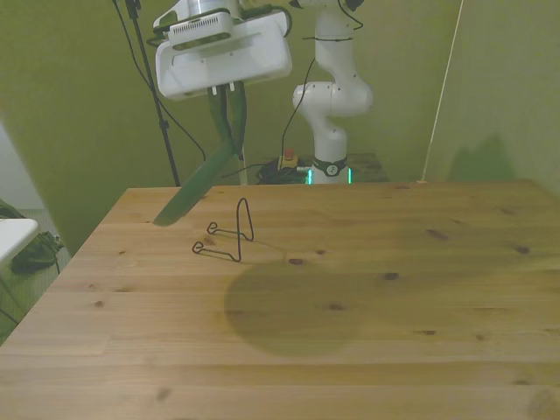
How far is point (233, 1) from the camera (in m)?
0.458
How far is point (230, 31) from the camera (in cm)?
46.7
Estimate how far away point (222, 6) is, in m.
0.450
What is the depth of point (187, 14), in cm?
45.8
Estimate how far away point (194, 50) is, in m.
0.486
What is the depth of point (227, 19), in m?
0.467
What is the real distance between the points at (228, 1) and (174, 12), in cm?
7.9
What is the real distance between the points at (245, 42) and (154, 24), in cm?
13.6
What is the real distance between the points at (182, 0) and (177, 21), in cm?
2.7
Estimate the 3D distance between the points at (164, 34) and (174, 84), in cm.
6.9
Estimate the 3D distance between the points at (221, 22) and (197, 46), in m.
0.050
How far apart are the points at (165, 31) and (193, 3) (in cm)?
5.9
